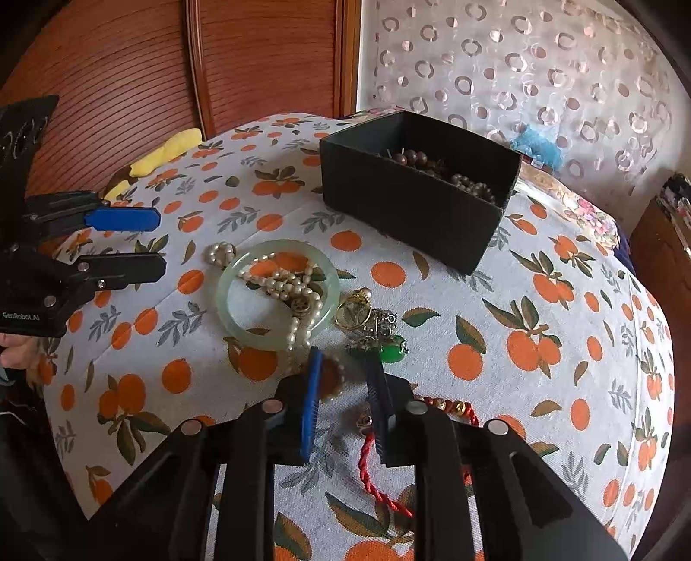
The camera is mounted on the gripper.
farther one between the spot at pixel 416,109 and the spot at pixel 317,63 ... the spot at pixel 416,109
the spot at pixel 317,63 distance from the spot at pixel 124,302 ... 122.3 cm
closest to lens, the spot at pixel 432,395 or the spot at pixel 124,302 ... the spot at pixel 432,395
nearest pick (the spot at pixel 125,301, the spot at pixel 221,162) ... the spot at pixel 125,301
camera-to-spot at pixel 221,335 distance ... 13.7 cm
